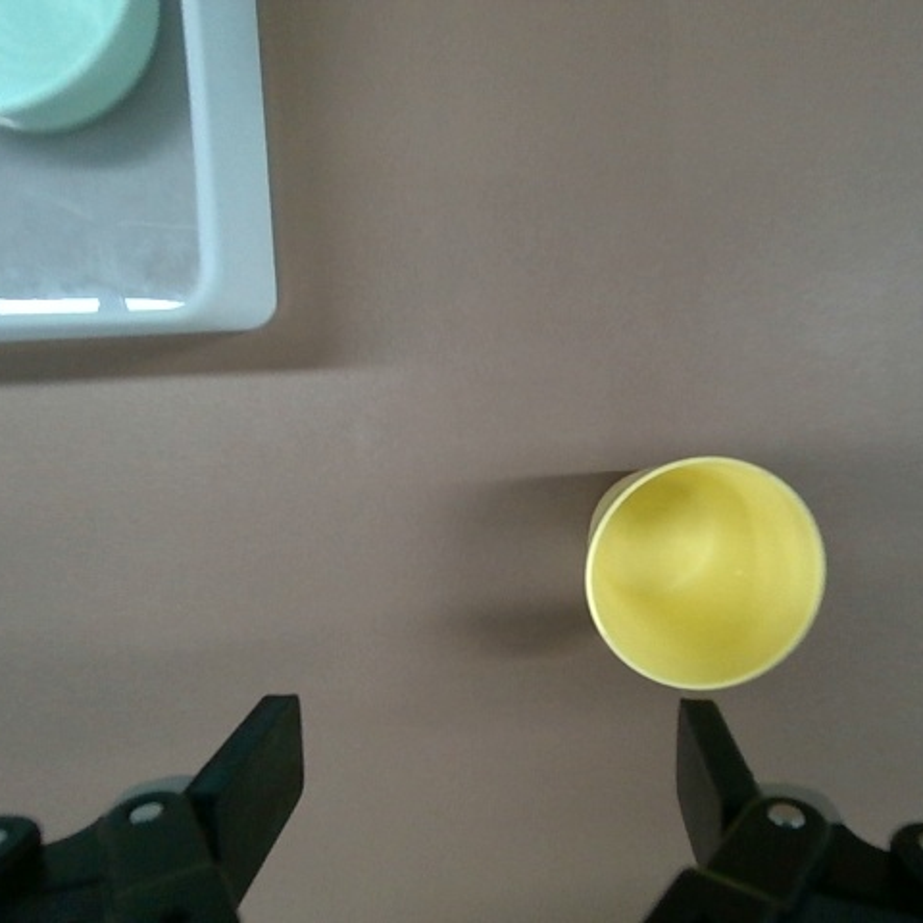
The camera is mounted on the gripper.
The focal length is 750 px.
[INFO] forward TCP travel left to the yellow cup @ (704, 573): 15.1 centimeters
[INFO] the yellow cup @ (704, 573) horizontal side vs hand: right
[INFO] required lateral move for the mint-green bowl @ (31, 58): left
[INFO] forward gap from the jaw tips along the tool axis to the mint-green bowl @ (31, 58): 14.3 centimeters
